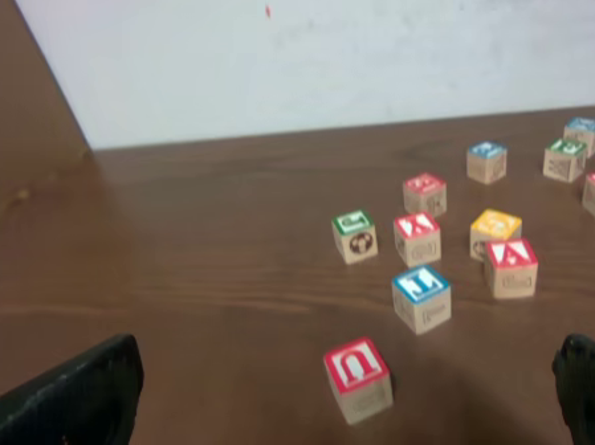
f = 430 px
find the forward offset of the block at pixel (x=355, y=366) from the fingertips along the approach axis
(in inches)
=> Along where the gripper points, the separation between its tips and the block at pixel (x=355, y=366) is 4.4 inches.
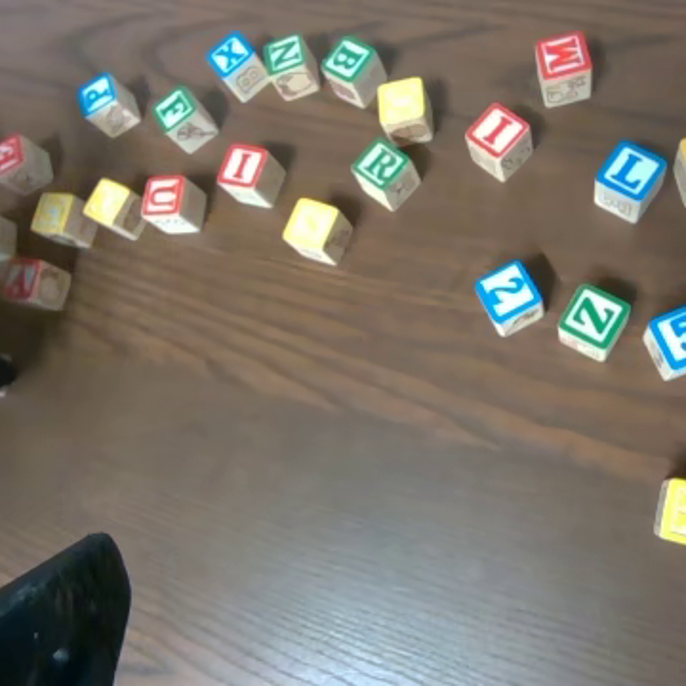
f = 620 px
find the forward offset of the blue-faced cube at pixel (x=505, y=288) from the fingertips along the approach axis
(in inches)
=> Along where the gripper points, the separation between its tips and the blue-faced cube at pixel (x=505, y=288) is 10.4 inches.
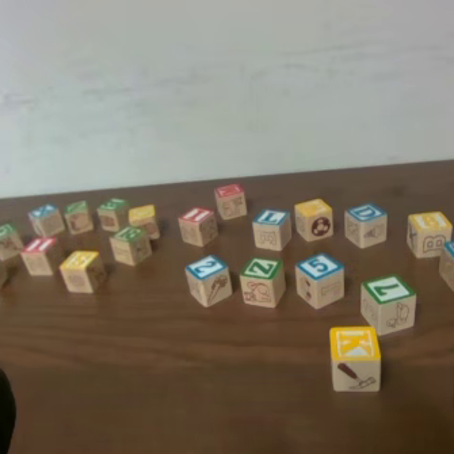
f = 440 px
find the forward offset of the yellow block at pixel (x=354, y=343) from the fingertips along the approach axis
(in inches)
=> Along where the gripper points, the separation between its tips and the yellow block at pixel (x=354, y=343) is 6.5 inches.
